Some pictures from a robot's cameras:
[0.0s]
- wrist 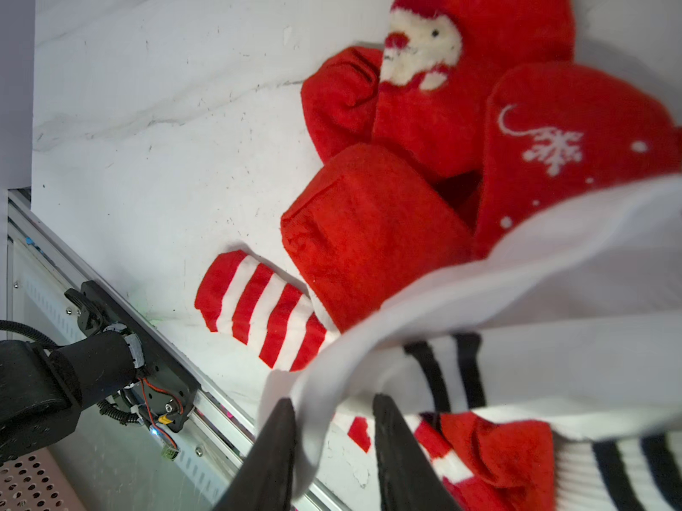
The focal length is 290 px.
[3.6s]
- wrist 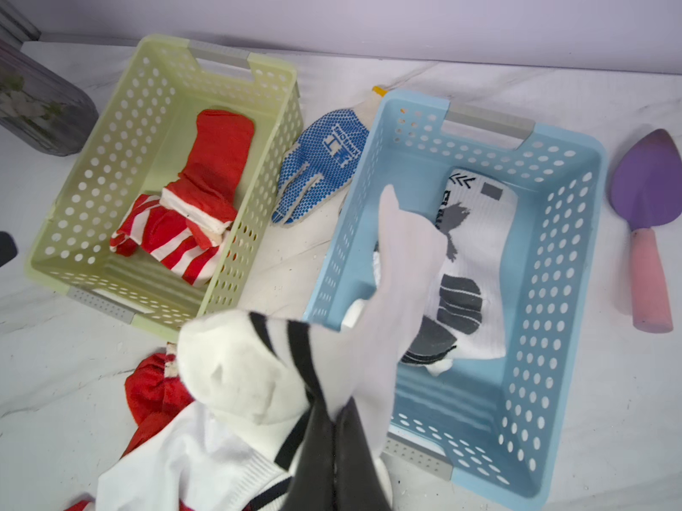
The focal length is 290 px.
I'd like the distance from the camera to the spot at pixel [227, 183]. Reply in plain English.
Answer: I'd estimate 36.6 cm.
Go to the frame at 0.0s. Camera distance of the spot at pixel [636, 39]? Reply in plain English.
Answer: 12.9 cm, roughly.
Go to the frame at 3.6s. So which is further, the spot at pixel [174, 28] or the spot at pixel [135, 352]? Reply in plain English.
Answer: The spot at pixel [174, 28] is farther.
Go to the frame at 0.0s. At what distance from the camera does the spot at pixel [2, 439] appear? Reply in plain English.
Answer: It's about 20.1 cm away.
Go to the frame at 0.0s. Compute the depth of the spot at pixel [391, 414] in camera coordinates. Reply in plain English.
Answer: Around 8.5 cm.
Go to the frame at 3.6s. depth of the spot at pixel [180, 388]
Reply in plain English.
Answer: That's 30.0 cm.
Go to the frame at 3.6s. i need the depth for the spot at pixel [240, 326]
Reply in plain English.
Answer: It's about 9.3 cm away.
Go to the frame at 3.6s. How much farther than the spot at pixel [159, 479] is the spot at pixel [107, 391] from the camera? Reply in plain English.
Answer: Something like 8.0 cm.
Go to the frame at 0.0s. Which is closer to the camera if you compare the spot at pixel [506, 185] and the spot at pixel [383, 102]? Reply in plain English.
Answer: The spot at pixel [506, 185], it seems.
